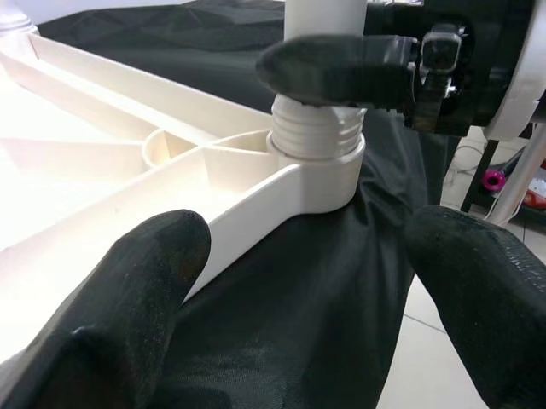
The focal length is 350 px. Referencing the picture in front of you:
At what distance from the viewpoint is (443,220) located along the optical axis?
0.09m

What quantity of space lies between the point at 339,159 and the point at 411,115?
0.05 metres

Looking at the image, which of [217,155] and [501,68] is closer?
[501,68]

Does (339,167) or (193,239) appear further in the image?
(339,167)

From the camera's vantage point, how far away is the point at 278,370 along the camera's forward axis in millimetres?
122

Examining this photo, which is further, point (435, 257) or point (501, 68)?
point (501, 68)

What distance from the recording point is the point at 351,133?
0.579 ft

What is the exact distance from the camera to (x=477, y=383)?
0.07m

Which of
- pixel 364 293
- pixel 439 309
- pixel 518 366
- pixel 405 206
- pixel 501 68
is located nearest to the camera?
pixel 518 366

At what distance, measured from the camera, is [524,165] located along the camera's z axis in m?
0.75

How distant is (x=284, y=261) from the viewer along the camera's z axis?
0.17 m

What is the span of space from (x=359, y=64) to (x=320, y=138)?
0.05 m

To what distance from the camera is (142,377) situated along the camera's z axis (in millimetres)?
62

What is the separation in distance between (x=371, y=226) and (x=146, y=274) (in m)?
0.15

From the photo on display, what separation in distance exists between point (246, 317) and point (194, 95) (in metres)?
0.18

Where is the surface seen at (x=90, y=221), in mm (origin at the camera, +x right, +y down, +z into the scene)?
(-75, 8, 138)

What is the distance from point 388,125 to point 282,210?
12.6cm

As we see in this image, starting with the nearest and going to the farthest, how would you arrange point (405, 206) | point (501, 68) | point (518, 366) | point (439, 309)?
point (518, 366), point (439, 309), point (501, 68), point (405, 206)

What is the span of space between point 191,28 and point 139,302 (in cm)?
52.0

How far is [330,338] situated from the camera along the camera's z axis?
0.14 meters

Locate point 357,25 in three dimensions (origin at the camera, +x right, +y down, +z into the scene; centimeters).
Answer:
(3.7, -7.9, 15.3)

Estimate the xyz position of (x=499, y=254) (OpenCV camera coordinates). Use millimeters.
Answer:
(44, 10, 67)

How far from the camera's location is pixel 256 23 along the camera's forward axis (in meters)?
0.48
